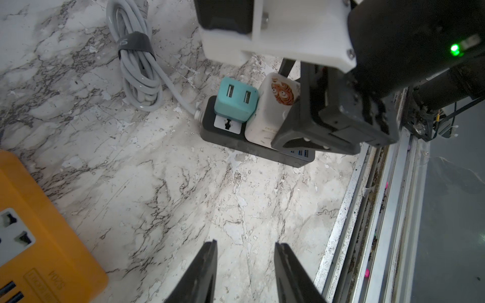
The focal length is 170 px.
Input: Judging by the camera image, is 'the gripper is not to the right of the orange cube adapter' false or true?
Output: False.
Input: To drag a cursor across this photo from the orange cube adapter to the teal plug, which way would you move the mouse, right or left?
Output: Right.
